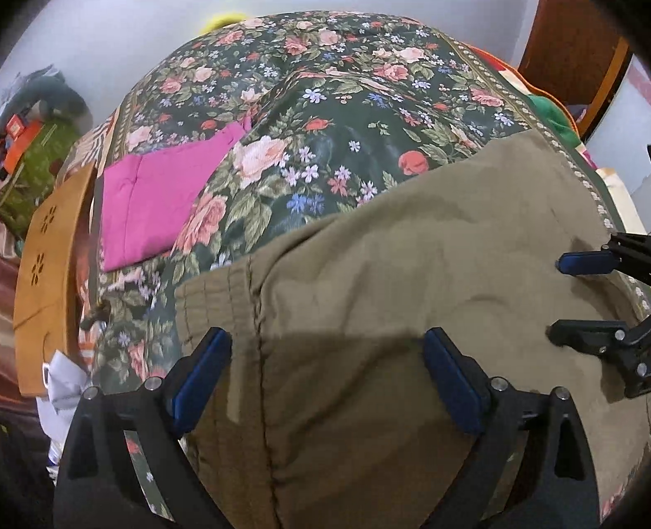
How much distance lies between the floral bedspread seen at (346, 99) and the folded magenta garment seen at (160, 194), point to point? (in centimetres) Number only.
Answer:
24.5
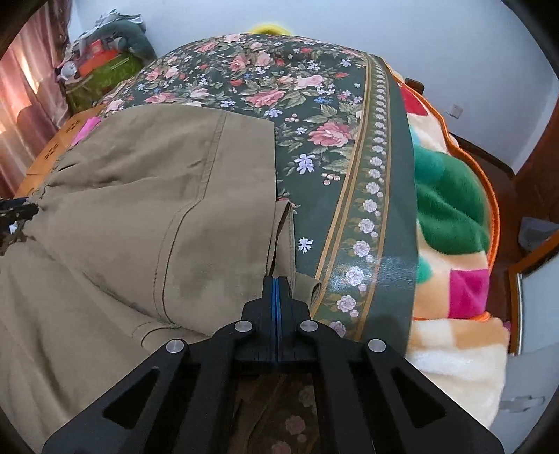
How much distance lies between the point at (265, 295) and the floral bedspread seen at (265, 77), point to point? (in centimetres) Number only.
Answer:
40.3
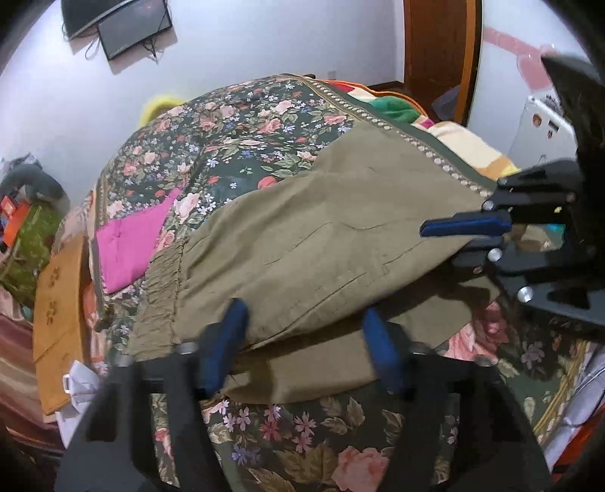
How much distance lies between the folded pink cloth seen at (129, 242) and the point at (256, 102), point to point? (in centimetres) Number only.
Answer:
48.5
